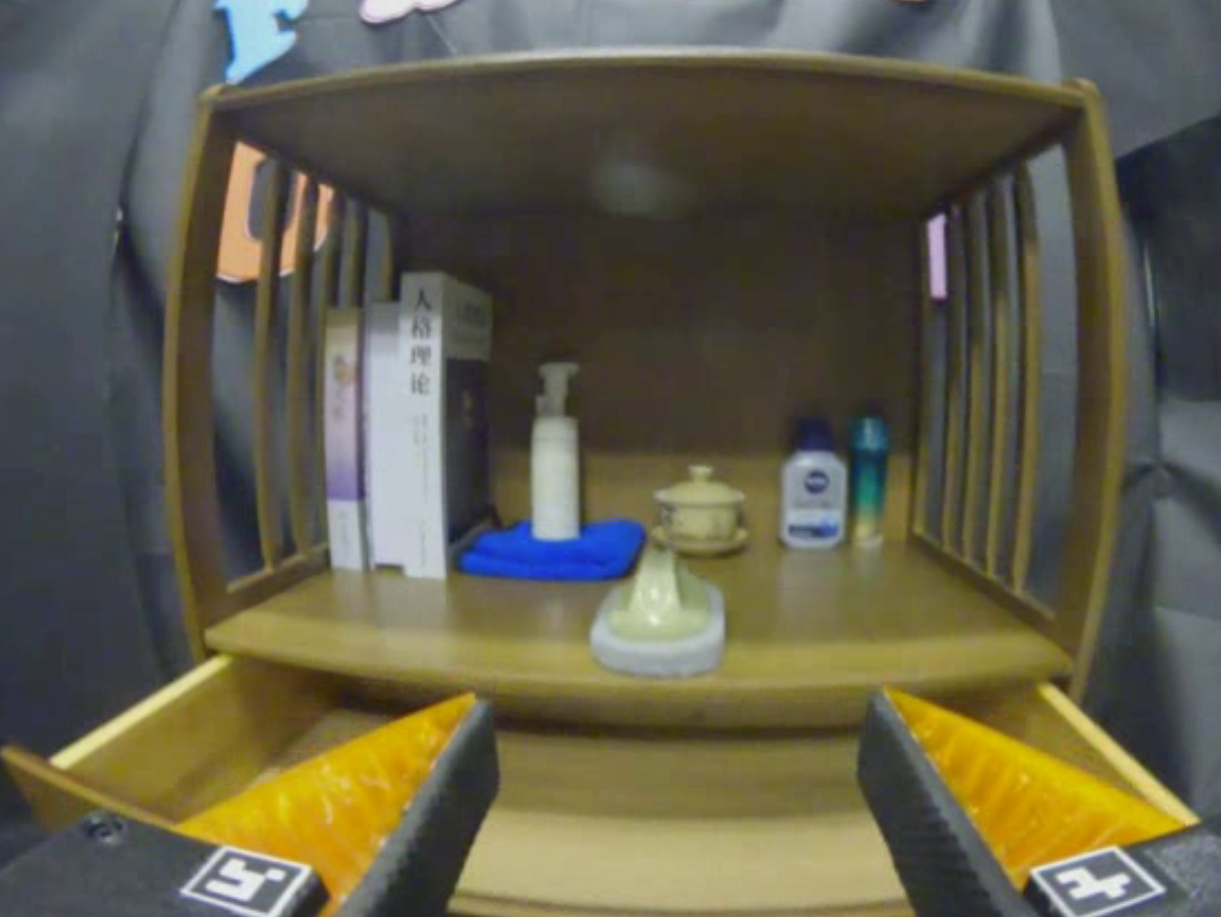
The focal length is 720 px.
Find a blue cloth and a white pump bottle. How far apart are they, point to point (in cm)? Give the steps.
Blue cloth: pixel (518, 556), depth ≈ 55.6 cm
White pump bottle: pixel (556, 434), depth ≈ 64.9 cm
Offset across the image ≈ 11.3 cm
Depth offset = 64.9 - 55.6 = 9.3 cm
Distance = √(offset across the image² + depth offset²) = √(11.3² + 9.3²) = 14.6 cm
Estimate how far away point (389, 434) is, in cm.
52.8
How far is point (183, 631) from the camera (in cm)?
100.0
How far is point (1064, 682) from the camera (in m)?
0.351
